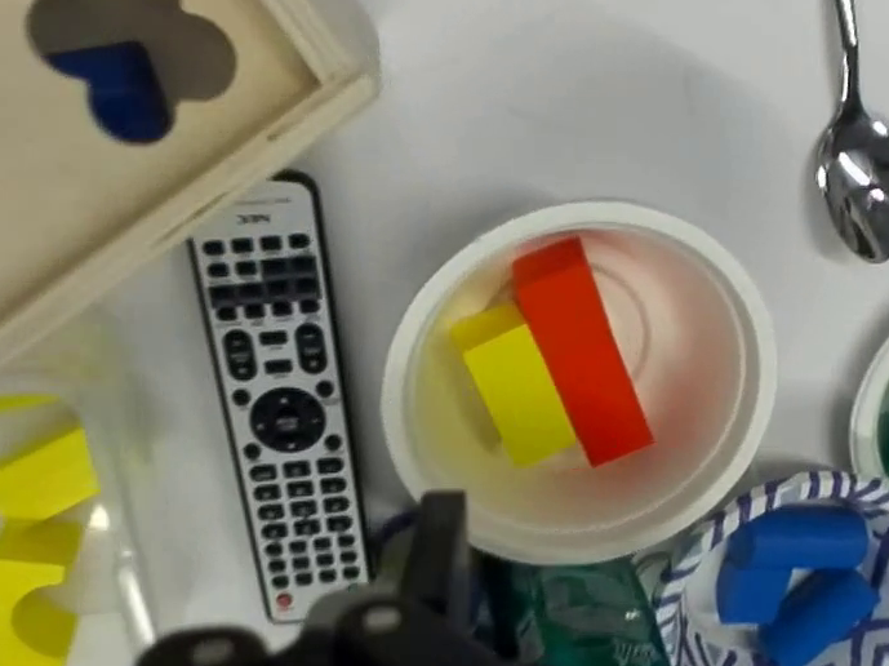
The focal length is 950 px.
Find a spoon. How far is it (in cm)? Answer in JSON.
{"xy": [863, 183], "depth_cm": 38.6}
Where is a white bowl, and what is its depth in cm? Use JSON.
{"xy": [702, 405], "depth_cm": 39.9}
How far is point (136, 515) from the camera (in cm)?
41.3
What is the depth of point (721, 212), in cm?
40.0
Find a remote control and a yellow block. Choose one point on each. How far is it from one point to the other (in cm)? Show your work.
Remote control: pixel (289, 417), depth: about 38.8 cm
Yellow block: pixel (520, 396), depth: about 38.3 cm
Gap in the image plane: about 9.5 cm
Depth gap = 38.8 - 38.3 = 0.5 cm
Distance = sqrt(gap in the image plane^2 + depth gap^2) = sqrt(9.5^2 + 0.5^2) = 9.5 cm
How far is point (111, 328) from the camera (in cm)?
38.3
